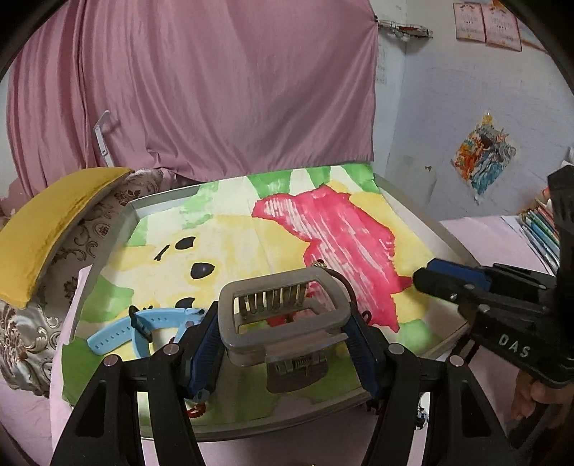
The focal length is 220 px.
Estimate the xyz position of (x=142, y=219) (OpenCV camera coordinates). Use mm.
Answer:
(-177, -39, 236)

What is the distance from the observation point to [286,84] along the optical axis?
0.865 metres

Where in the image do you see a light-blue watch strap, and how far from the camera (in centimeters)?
(118, 331), 11.9 centimeters

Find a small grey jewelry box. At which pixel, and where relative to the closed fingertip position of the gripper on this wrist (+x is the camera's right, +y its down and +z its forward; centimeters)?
(283, 314), offset (0.1, 0.1, -1.1)

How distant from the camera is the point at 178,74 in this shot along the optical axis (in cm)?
72.0

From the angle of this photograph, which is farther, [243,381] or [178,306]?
[178,306]

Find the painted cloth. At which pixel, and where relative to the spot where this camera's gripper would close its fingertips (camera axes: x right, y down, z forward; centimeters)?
[233,228], offset (-5.4, -5.7, 10.2)

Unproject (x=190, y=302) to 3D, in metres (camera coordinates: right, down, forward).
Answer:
(-0.074, 0.042, 0.163)

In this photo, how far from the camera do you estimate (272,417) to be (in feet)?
0.328

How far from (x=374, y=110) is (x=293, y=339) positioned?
4.599ft

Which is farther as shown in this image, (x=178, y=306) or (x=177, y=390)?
(x=178, y=306)

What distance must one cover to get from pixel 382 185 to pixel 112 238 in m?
0.348

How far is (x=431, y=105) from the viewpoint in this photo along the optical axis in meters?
0.811

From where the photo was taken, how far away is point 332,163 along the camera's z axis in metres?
1.238

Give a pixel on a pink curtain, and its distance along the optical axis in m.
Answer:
(222, 83), 0.809 m

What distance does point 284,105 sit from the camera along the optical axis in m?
0.946

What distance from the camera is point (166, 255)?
20.1 centimetres

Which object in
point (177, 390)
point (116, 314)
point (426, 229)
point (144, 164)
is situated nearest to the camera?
point (177, 390)

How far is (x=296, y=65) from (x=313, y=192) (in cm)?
97.7

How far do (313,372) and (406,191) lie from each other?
143.0 centimetres

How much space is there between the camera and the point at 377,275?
0.618ft
